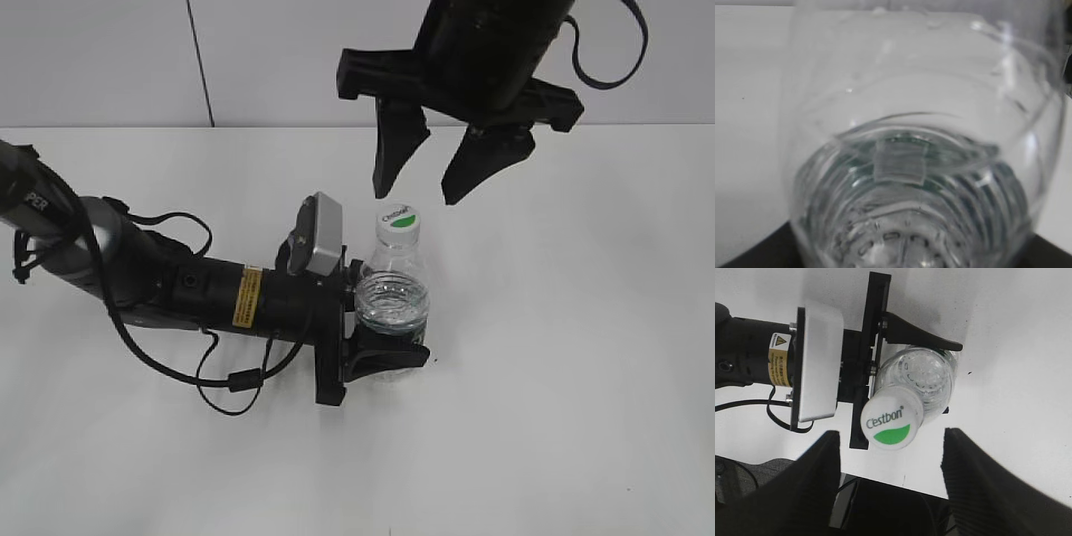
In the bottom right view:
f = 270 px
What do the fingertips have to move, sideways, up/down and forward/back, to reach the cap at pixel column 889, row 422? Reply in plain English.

The cap at pixel column 889, row 422 is 0.001 m to the left, 0.000 m up and 0.023 m forward.

